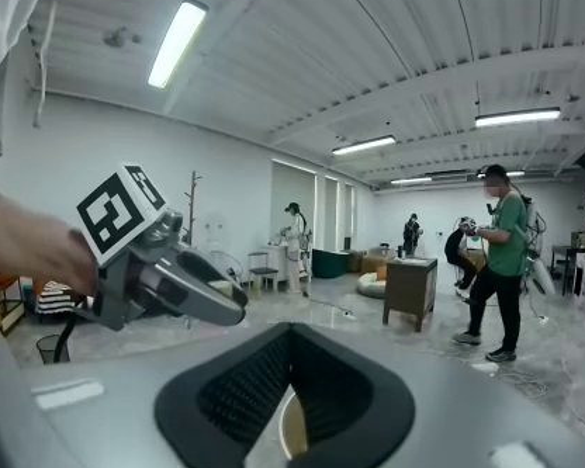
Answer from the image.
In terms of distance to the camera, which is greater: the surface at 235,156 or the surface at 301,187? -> the surface at 301,187
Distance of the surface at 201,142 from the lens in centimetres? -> 310 centimetres
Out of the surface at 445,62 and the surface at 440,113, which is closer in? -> the surface at 445,62
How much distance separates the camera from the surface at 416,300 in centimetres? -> 208 centimetres
